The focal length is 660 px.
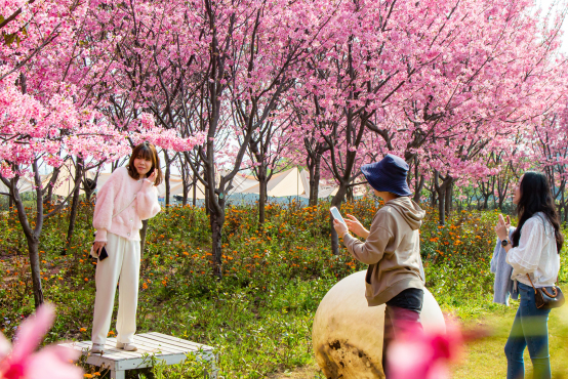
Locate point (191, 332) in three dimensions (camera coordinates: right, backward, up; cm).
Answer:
(-109, -768, -168)

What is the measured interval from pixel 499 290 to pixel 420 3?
708cm

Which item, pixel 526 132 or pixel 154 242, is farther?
pixel 526 132

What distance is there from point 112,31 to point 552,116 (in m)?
16.5

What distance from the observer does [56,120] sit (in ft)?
20.5

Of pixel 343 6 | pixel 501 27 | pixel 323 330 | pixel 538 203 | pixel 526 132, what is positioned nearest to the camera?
pixel 538 203

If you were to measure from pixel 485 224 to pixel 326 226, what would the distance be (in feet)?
11.5

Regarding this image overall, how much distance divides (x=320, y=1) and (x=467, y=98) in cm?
330

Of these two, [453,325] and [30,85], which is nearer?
[453,325]

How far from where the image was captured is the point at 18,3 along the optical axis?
18.7 ft

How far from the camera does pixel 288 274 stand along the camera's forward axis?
31.3 feet

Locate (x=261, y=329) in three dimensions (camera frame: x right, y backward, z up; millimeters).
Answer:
(-243, -7238, -1553)

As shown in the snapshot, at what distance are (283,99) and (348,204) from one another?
2.90 meters

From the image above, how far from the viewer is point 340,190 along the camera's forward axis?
994cm

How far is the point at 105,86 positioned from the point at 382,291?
7.43m

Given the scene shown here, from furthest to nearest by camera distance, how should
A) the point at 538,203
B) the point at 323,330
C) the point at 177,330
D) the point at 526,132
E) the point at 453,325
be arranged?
1. the point at 526,132
2. the point at 177,330
3. the point at 323,330
4. the point at 538,203
5. the point at 453,325

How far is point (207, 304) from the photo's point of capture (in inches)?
340

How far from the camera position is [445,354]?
0.38 m

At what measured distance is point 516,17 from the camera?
13.9m

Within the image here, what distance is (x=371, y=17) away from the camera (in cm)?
1010

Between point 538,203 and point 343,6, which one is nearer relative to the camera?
point 538,203

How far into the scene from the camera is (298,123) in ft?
41.0

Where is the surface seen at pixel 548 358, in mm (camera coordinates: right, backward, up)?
(1601, -3892, -1022)
